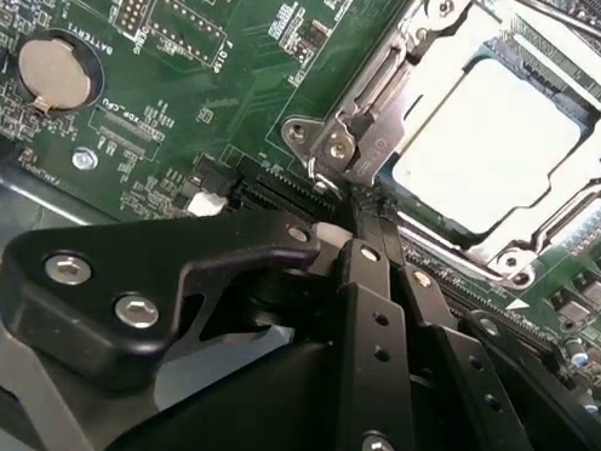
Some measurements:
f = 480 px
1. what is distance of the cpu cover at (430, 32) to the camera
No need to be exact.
12 cm from the camera.
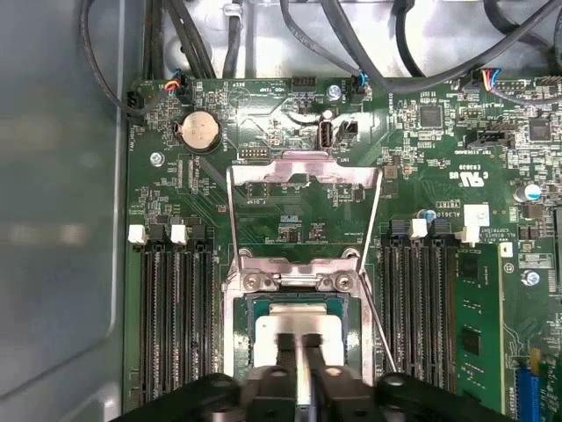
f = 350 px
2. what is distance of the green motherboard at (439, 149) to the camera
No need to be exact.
18 cm from the camera.
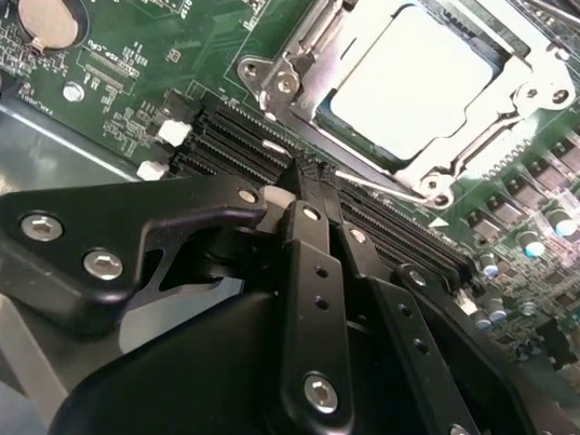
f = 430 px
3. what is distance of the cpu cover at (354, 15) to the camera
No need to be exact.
13 cm from the camera.
